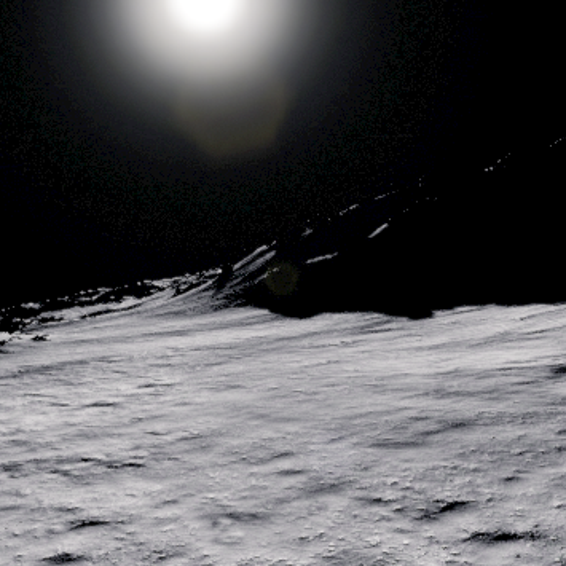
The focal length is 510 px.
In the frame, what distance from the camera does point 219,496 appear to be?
863 cm

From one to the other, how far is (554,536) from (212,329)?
41.3 metres

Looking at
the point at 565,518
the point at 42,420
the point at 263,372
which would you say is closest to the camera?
the point at 565,518

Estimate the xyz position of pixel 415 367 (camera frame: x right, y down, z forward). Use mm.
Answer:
(4931, 3283, 18522)

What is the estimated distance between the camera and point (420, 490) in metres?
8.05

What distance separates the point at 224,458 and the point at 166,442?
2.39 m

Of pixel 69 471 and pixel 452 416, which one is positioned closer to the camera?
pixel 69 471

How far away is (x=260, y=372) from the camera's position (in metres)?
21.4

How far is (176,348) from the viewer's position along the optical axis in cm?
3427

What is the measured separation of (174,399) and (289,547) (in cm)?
1181

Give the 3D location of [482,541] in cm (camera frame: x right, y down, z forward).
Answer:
(265, 347, 627)

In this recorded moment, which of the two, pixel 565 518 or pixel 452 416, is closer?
pixel 565 518

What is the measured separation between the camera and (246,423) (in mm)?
13481

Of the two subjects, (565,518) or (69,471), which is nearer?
(565,518)

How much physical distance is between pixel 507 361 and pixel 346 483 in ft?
36.9

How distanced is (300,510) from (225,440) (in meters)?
4.62

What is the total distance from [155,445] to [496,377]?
10.4 meters

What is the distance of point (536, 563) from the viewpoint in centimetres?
563

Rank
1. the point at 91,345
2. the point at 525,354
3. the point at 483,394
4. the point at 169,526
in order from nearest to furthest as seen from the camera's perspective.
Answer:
1. the point at 169,526
2. the point at 483,394
3. the point at 525,354
4. the point at 91,345

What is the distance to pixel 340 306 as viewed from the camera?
1858 inches

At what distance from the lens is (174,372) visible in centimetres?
2414

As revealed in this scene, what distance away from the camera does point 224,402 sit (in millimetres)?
16299

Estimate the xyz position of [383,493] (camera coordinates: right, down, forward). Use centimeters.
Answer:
(169, 358, 809)
